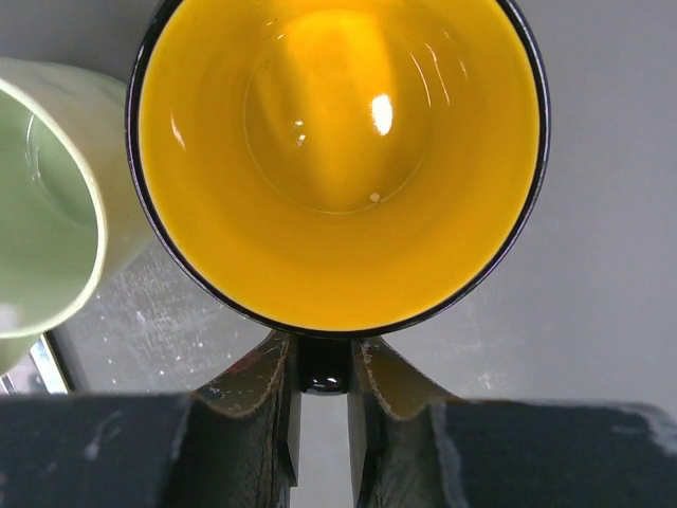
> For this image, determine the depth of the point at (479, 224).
10.6 cm
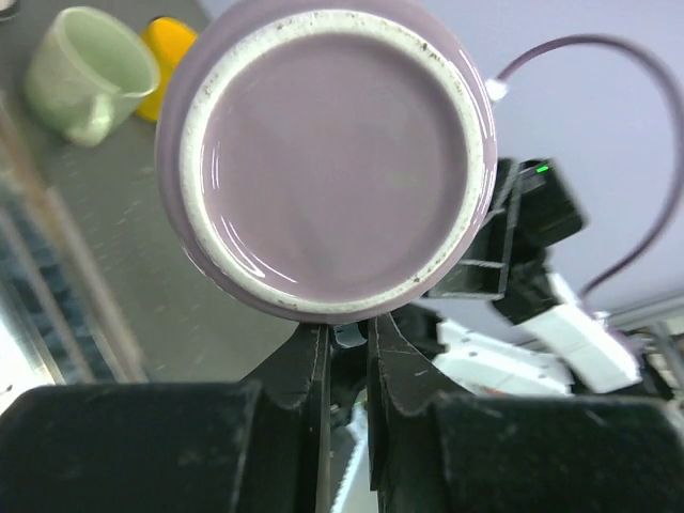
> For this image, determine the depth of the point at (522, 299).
40.3 cm
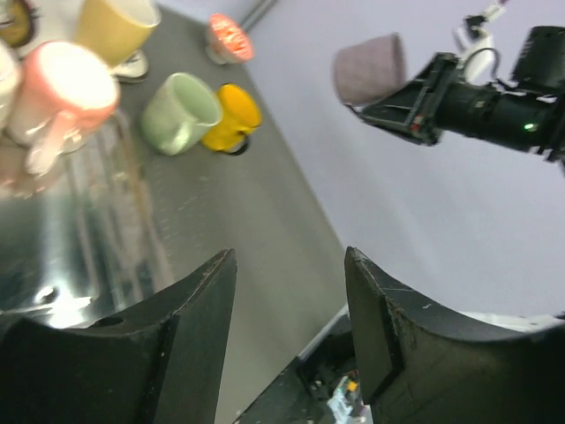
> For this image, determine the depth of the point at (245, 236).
56.4 cm
